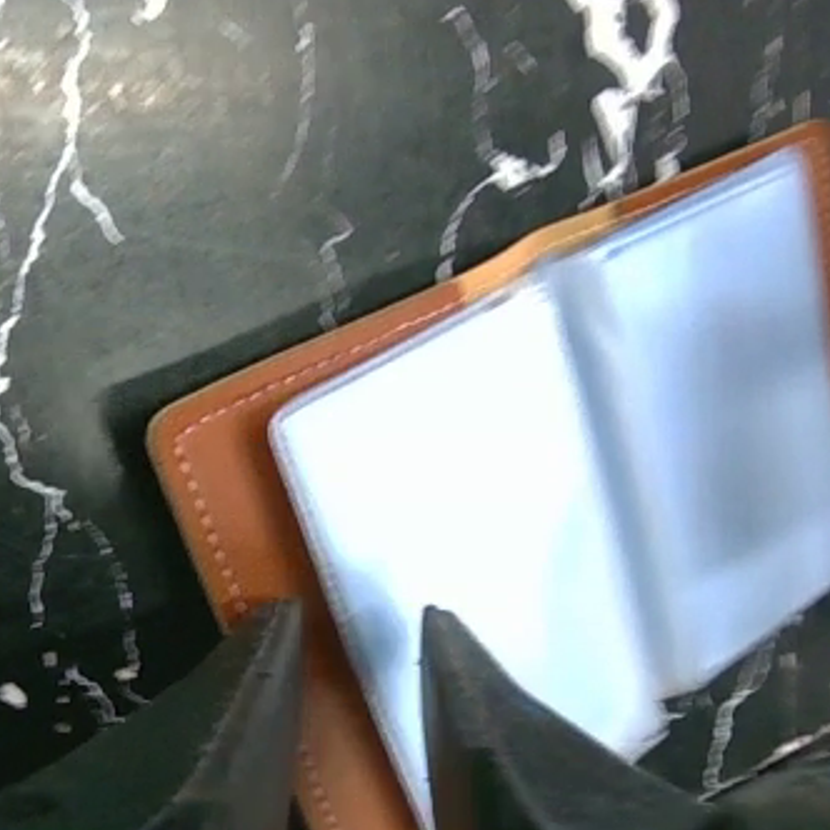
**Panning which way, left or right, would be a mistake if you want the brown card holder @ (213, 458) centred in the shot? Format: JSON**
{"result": "right"}

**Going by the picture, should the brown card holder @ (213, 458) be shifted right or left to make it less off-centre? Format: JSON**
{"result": "right"}

